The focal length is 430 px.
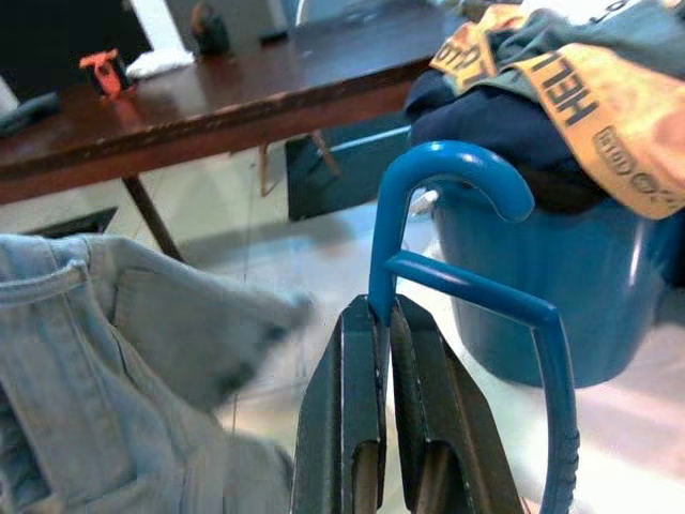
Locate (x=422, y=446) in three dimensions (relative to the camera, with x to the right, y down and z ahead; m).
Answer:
(0.013, 0.031, 0.068)

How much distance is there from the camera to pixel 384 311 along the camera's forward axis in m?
0.10

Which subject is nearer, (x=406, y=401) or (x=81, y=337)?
(x=406, y=401)

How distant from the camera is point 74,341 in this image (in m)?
0.24

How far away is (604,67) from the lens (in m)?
0.31

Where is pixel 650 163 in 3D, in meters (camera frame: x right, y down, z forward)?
(0.197, -0.057, 0.273)

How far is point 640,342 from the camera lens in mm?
505

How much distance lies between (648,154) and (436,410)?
0.28m

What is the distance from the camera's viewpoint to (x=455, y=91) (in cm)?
40.6

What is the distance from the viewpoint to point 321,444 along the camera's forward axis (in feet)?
0.22

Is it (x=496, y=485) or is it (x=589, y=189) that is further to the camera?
(x=589, y=189)

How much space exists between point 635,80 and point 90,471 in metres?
0.43

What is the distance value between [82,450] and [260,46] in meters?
1.00

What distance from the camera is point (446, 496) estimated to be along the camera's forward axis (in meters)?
0.07

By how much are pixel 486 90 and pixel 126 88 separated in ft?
3.15

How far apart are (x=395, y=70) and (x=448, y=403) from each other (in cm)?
72.4

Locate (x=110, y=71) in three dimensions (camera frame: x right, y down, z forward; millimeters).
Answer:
(-557, -438, 1037)

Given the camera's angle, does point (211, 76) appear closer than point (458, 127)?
No

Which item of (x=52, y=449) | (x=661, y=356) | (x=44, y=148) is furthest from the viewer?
(x=44, y=148)

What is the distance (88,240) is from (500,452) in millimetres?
265

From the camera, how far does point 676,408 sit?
47.0 centimetres

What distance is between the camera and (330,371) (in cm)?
8.1

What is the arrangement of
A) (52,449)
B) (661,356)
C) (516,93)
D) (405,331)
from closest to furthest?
(405,331) → (52,449) → (516,93) → (661,356)
